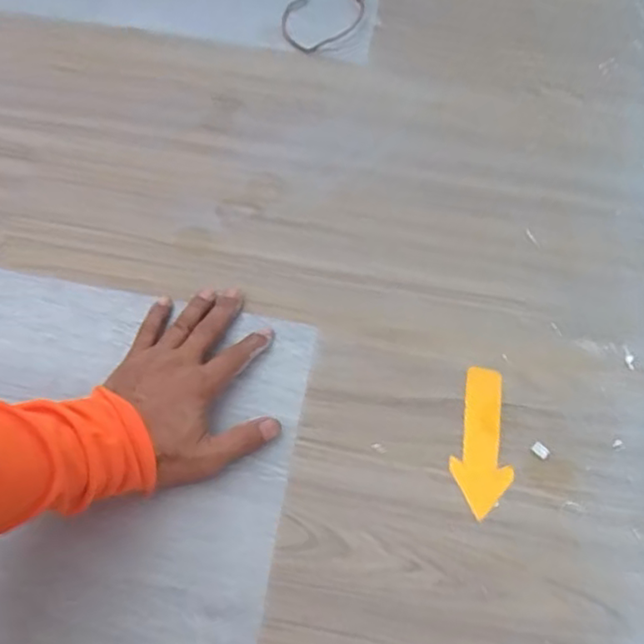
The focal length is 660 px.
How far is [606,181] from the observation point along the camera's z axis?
635mm

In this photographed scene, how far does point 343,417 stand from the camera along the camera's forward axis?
21.42 inches

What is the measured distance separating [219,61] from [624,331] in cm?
47.0

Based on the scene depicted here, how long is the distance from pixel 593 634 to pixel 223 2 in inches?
30.89

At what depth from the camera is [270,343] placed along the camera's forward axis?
557mm

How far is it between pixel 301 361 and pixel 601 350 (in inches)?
10.08

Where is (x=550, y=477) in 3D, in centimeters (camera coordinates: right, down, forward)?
(17.9, 12.3, 52.5)

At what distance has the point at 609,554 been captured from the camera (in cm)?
50.5

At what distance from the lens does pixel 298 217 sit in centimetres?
62.6

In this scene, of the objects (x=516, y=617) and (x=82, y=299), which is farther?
(x=82, y=299)

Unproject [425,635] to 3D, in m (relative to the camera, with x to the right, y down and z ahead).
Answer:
(0.075, 0.228, 0.476)

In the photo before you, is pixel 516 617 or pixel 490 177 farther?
pixel 490 177

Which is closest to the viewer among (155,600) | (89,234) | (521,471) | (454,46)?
(155,600)

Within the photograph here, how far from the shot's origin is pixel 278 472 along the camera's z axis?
52.0 cm

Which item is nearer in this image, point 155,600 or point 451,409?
point 155,600

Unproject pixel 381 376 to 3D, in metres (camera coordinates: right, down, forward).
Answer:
(0.050, 0.046, 0.559)

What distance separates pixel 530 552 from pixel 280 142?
431 millimetres

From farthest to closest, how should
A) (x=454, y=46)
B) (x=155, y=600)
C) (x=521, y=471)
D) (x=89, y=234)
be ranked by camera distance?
(x=454, y=46), (x=89, y=234), (x=521, y=471), (x=155, y=600)

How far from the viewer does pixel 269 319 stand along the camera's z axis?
0.573 meters

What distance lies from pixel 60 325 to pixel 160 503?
0.180m

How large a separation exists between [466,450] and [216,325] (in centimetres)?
22.8

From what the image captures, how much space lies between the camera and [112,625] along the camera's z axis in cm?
46.8

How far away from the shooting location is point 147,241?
601mm
